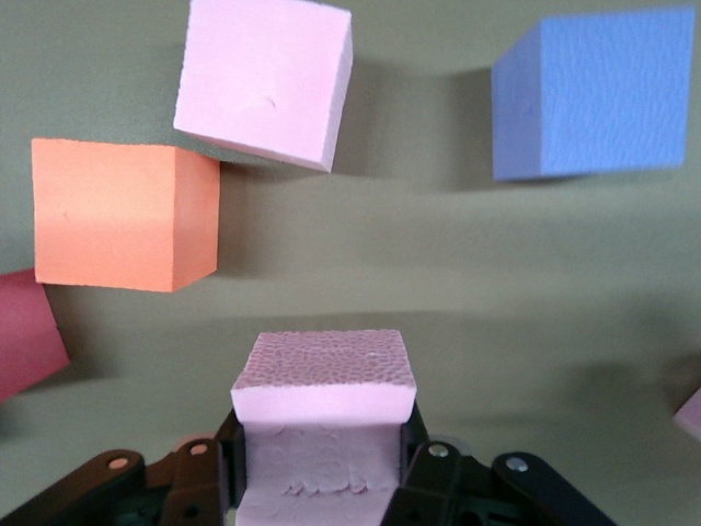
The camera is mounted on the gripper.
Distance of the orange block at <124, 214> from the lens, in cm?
17.8
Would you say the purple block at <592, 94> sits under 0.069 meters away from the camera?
No
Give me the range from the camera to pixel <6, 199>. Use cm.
23.7
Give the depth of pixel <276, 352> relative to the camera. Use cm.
15.4
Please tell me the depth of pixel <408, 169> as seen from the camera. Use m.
0.233
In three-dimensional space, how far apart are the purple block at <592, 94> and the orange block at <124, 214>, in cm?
19.9
